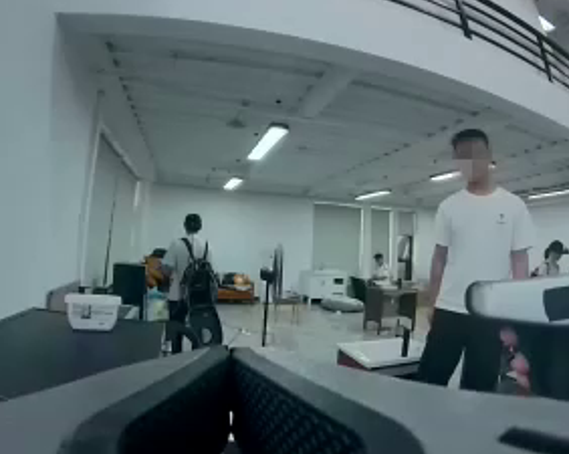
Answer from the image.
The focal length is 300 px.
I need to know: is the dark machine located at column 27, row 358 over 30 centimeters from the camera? Yes
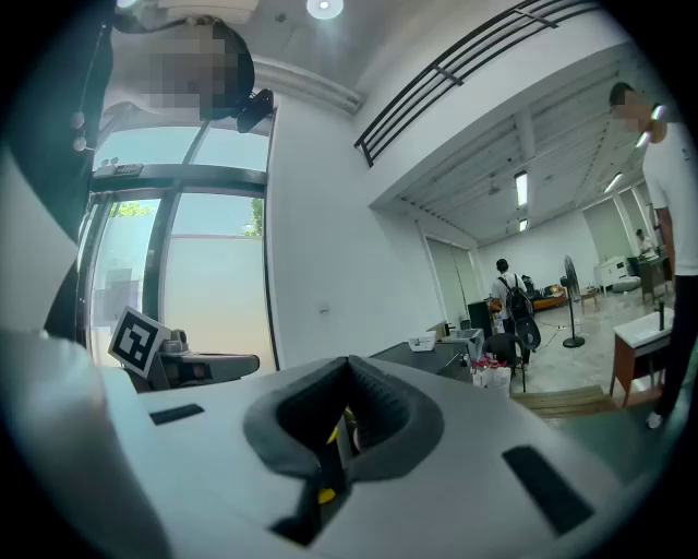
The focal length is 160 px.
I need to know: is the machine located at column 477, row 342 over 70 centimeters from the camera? Yes
